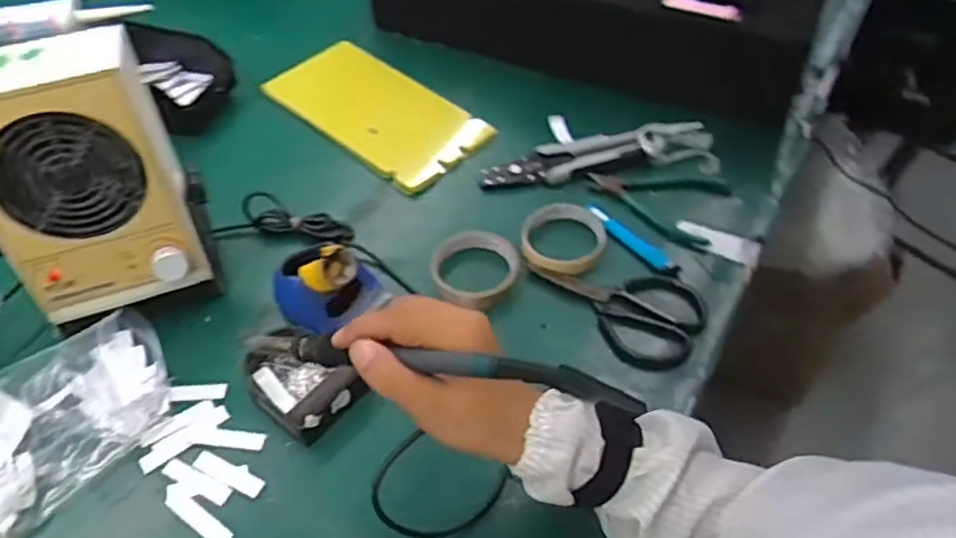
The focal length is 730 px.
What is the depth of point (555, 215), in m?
0.752
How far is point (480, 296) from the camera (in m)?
0.721
